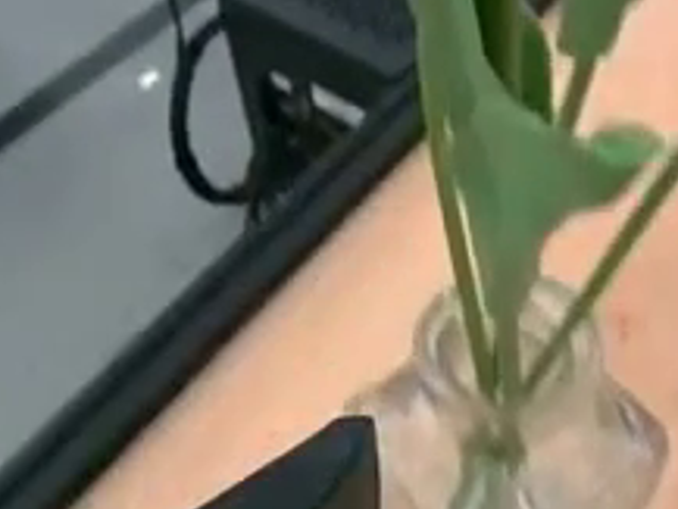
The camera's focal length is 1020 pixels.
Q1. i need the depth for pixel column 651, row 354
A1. Approximately 38.1 centimeters.

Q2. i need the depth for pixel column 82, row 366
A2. Approximately 148.8 centimeters.

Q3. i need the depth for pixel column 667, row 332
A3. Approximately 38.8 centimeters.

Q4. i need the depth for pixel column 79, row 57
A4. Approximately 197.1 centimeters.

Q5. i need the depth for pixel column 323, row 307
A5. Approximately 41.3 centimeters.

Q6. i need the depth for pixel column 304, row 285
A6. Approximately 42.2 centimeters.

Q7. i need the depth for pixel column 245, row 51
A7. Approximately 110.4 centimeters.

